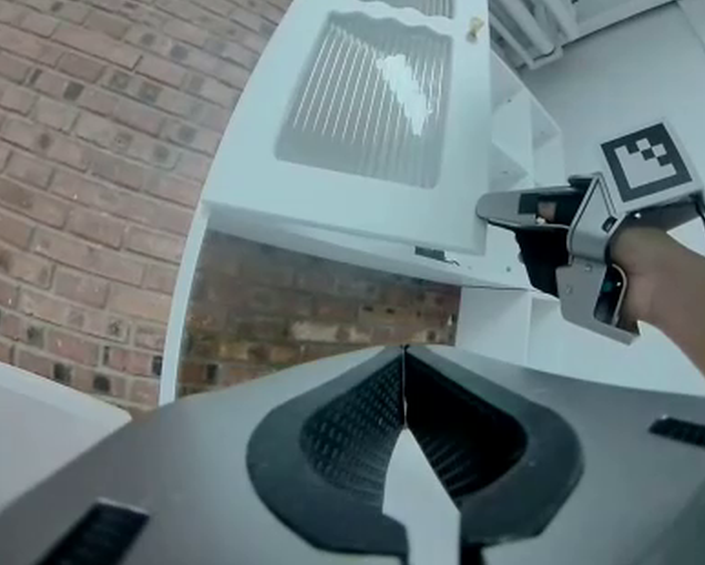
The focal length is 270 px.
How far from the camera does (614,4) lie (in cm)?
53.9

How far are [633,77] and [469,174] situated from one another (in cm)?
149.2

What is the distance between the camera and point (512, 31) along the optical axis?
2.839 feet

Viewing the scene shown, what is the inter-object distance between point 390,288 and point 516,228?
22.71 inches

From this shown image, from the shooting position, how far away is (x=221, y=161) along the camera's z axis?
0.265 metres

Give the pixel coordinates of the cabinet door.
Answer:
[370,101]

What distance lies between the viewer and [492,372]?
0.281 ft

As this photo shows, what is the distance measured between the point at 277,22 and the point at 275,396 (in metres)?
0.871

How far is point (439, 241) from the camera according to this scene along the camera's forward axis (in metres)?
0.256

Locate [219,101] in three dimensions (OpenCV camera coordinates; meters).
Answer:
(-0.319, -0.386, 0.517)

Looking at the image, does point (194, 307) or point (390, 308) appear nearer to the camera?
point (194, 307)

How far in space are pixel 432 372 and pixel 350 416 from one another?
3.1cm

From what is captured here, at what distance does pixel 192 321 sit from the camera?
1.813ft

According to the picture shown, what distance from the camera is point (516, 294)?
25.48 inches

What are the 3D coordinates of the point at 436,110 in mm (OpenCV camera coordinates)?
(91, -192, 257)

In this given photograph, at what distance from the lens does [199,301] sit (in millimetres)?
556

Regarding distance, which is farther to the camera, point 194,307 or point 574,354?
point 574,354

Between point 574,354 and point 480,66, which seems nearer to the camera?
point 480,66
